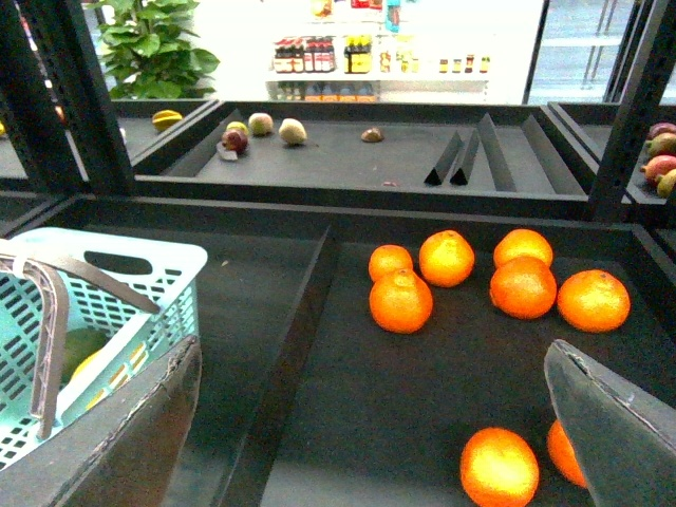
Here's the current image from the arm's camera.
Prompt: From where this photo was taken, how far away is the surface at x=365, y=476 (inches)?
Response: 19.2 inches

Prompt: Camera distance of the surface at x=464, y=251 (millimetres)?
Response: 717 millimetres

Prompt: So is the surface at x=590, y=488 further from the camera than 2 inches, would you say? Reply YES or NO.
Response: YES

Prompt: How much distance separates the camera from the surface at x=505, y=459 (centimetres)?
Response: 41.3 centimetres

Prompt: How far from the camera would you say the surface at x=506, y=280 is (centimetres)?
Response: 65.3 centimetres

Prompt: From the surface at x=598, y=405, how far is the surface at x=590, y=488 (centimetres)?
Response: 1.9 centimetres

